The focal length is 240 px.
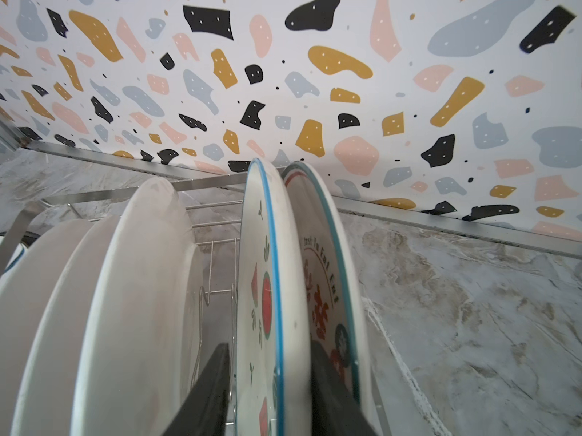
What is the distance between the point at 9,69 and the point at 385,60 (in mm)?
558

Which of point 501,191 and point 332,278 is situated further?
point 501,191

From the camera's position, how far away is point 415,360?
10.10 inches

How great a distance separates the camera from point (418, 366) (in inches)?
10.00

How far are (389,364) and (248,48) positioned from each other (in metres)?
0.34

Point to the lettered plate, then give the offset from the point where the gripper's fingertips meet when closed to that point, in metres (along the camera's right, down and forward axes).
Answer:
(321, 271), offset (0.023, -0.027, 0.017)

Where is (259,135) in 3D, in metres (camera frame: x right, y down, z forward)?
(-0.047, -0.110, 0.346)

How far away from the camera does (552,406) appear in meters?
0.24

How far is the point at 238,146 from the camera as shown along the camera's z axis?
0.37 m

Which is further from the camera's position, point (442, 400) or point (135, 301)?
point (442, 400)

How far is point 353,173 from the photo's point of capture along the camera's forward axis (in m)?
0.36

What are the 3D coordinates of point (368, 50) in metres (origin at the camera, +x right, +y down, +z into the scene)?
(0.073, -0.150, 0.240)

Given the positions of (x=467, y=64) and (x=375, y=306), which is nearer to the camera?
(x=467, y=64)

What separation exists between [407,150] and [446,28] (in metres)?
0.12

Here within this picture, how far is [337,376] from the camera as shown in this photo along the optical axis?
0.249 feet

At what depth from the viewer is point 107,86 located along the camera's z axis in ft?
1.10

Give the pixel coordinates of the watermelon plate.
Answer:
[260,265]

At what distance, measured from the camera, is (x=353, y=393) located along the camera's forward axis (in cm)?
7.8

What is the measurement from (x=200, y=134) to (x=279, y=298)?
1.164 ft
